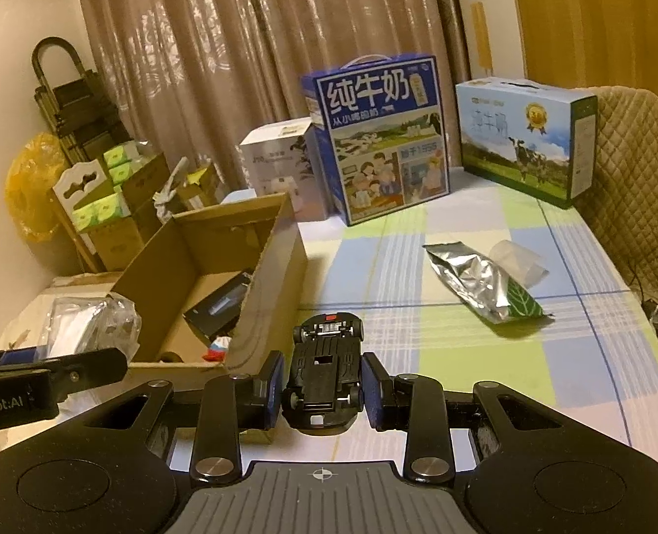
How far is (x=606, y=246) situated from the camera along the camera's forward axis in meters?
0.73

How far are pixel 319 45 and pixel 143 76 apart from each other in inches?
38.54

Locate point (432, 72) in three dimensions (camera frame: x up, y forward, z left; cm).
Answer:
(34.0, 56.3, -18.3)

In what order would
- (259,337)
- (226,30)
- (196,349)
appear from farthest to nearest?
(226,30) > (196,349) > (259,337)

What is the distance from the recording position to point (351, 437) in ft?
1.10

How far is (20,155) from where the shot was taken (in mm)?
1202

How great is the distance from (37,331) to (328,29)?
1.78m

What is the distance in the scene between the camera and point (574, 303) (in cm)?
40.1

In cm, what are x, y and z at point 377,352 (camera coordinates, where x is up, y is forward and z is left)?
(-10.1, 42.5, -5.8)

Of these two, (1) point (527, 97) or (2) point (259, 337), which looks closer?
(2) point (259, 337)

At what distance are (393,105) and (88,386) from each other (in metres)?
0.59

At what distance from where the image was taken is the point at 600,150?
2.057 feet

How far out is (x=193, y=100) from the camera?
1.65 m

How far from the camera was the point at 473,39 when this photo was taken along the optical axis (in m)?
1.04

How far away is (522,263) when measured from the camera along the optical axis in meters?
0.46

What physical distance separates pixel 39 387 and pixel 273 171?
0.61m
